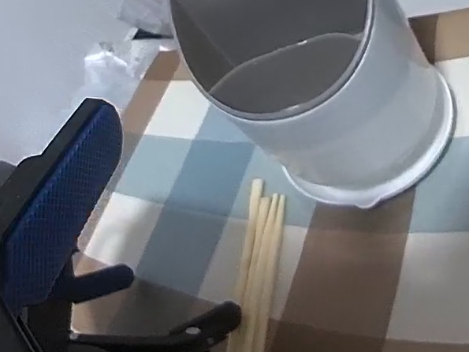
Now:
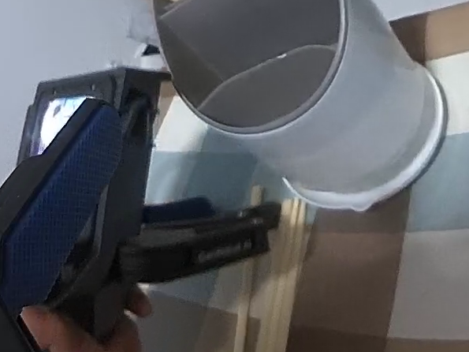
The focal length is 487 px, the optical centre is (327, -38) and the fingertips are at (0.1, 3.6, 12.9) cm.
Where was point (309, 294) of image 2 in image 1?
[307, 292]
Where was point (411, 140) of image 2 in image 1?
[420, 140]
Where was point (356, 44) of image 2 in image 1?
[379, 36]
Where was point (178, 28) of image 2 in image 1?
[191, 8]
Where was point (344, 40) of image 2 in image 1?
[369, 30]
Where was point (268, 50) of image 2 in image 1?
[286, 37]
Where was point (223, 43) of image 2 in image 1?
[237, 26]
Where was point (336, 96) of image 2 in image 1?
[355, 87]
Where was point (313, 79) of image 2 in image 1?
[334, 68]
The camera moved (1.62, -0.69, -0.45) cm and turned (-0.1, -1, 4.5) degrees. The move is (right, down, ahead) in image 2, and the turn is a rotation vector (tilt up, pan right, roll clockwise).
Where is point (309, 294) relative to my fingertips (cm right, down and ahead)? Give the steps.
Match in image 1: (307, 292)
Lens distortion: too large to triangulate
Estimated depth ≈ 23.2 cm
Right of the camera ≈ -1.0 cm
Down from the camera ≈ 19.0 cm
From the fingertips = (right, down, depth) − fingertips = (-1.0, 19.0, 23.2) − (0.1, 3.6, 12.9) = (-1.1, 15.4, 10.3) cm
If I closed now, would that point be between the fingertips? no
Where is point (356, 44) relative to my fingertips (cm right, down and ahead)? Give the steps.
Match in image 1: (379, 36)
Lens distortion: small
Without the rotation = (379, 36) rotated by (0.1, 1, -4.5) degrees = (393, 31)
Shift in x = 393 − 356 = 37 px
Pixels from centre = 393 − 327 = 66 px
Depth = (focal length × move right − pixels from centre × move ahead) ÷ shift = (487 × 1.62 − 66 × (-0.45)) ÷ 37 = (788.94 − (-29.7)) ÷ 37 = 818.64 ÷ 37 = 22.1 cm
Right of the camera = (x − centre x) × depth ÷ focal length = (356 − 327) × 22.1 ÷ 487 = 1.3 cm
Down from the camera = (y − centre y) × depth ÷ focal length = (44 − (-38)) × 22.1 ÷ 487 = 3.7 cm
From the fingertips = (right, down, depth) − fingertips = (1.3, 3.7, 22.1) − (0.1, 3.6, 12.9) = (1.2, 0.1, 9.2) cm
If I closed now, would that point be between the fingertips? no
